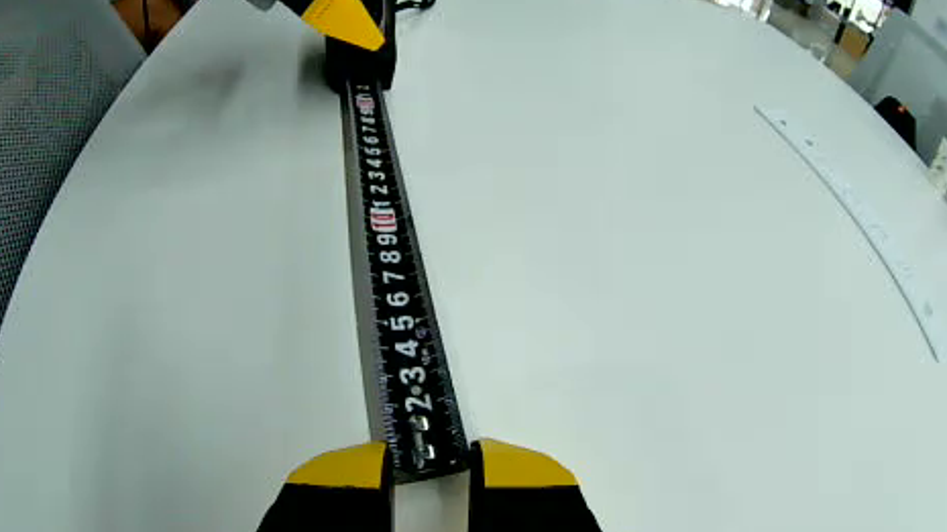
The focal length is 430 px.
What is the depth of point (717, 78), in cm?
36.1
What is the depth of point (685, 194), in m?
0.220
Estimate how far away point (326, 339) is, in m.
0.147
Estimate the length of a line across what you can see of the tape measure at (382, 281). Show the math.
True span: about 2.5 cm
Edge pixels: (358, 287), (425, 271)
Apparent span = sqrt((425 - 358)^2 + (287 - 271)^2) = 69 px
